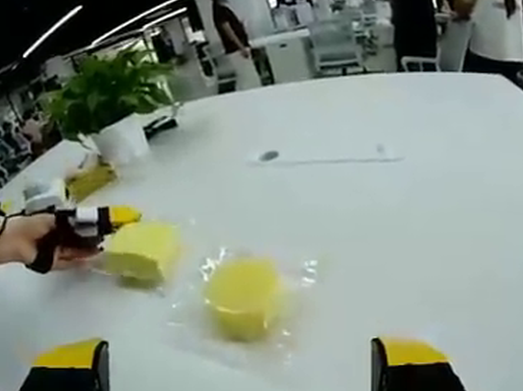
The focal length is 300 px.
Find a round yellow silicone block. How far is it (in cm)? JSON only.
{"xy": [244, 292], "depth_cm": 28.4}
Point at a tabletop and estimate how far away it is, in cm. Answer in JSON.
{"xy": [467, 201], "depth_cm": 32.5}
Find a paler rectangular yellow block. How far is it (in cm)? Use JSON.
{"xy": [141, 249], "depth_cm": 38.2}
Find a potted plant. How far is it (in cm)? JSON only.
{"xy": [112, 102], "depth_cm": 69.6}
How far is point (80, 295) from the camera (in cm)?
40.7
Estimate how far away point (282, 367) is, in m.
0.245
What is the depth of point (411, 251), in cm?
30.1
